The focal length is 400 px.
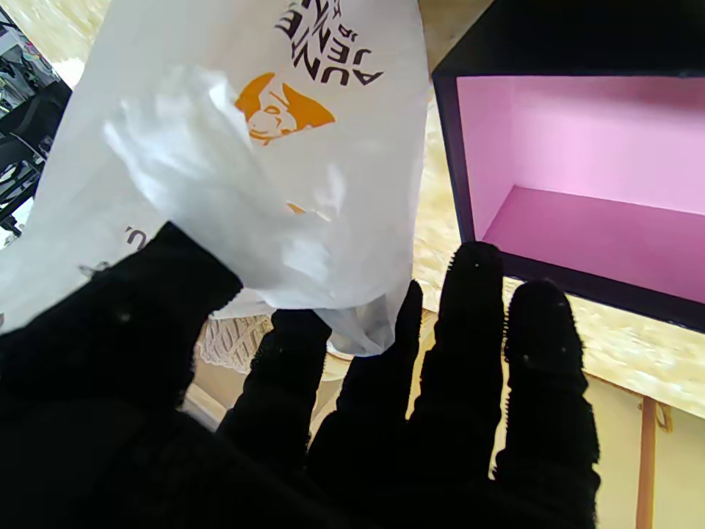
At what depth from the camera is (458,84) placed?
0.598ft

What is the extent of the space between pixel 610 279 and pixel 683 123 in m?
0.081

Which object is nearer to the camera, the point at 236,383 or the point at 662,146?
the point at 662,146

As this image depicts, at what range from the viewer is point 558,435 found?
0.103 meters

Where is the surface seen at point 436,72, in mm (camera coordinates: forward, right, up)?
(171, 34, 80)

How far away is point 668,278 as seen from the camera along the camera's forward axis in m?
0.213

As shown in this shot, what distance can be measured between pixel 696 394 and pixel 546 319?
34.4 centimetres

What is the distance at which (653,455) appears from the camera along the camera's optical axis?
0.400 m

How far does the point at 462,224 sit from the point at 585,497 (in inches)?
6.22

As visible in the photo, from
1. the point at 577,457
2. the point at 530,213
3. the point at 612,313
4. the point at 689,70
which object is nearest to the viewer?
the point at 577,457

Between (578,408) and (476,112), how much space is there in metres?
0.153

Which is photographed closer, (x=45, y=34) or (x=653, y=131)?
(x=653, y=131)

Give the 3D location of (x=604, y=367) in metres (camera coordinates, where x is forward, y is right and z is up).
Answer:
(0.393, 0.236, -0.097)

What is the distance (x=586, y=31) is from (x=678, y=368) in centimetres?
31.0

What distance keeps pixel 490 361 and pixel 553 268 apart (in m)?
0.148

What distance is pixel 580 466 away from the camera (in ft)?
0.325

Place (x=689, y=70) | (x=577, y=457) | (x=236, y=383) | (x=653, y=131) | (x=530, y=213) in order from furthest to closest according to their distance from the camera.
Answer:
1. (x=236, y=383)
2. (x=530, y=213)
3. (x=653, y=131)
4. (x=689, y=70)
5. (x=577, y=457)

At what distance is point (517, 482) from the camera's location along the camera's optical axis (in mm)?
96

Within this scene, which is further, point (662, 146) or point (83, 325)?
point (662, 146)

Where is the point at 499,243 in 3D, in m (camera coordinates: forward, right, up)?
(0.258, 0.091, 0.013)

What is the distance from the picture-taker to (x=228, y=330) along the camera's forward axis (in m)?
0.556

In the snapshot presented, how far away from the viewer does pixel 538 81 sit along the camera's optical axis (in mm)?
226

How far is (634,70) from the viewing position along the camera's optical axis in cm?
12.8
